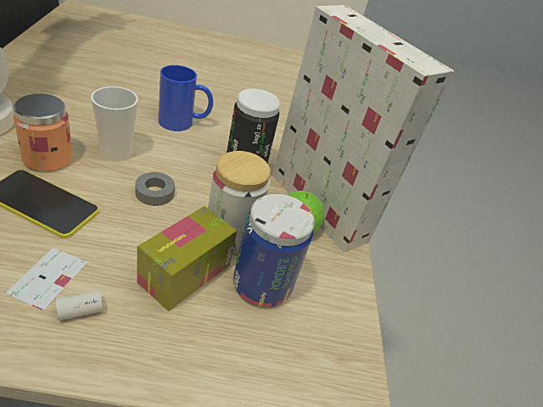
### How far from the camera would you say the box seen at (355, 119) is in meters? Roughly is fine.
0.62 metres.

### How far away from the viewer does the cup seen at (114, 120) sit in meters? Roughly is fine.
0.71 metres.

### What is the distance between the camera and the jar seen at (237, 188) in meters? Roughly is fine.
0.58 metres.

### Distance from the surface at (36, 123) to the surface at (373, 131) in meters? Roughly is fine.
0.48 metres.

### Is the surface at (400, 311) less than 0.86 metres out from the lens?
No.

